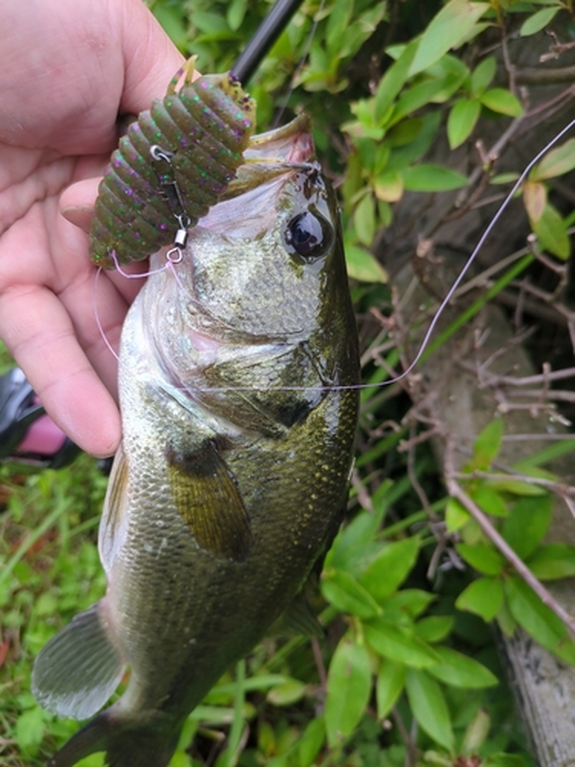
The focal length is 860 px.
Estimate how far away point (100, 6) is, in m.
0.364
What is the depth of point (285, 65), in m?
0.445
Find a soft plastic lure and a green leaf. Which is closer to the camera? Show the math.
Soft plastic lure: pixel (170, 167), depth ≈ 30.5 cm
Green leaf: pixel (347, 689), depth ≈ 38.9 cm
Depths: 30.5 < 38.9
Answer: soft plastic lure
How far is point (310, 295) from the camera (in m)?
0.333
